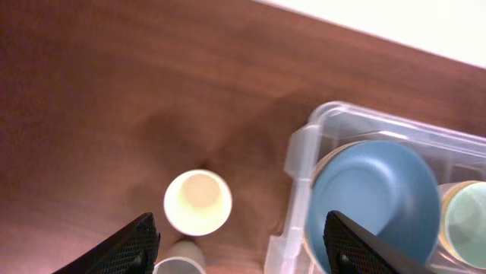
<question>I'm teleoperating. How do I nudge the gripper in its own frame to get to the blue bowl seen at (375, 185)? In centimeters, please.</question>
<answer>20.2 cm to the right / 15.9 cm down / 23.5 cm forward</answer>
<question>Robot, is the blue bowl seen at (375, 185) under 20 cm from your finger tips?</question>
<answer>Nope</answer>
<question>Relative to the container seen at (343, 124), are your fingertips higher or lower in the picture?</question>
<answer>Lower</answer>
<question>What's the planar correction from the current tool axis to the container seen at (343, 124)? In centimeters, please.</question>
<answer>12.8 cm to the right / 5.1 cm down</answer>
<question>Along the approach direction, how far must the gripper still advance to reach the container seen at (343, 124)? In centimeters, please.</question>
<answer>22.0 cm</answer>
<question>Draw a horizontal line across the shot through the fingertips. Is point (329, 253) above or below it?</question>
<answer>Below</answer>
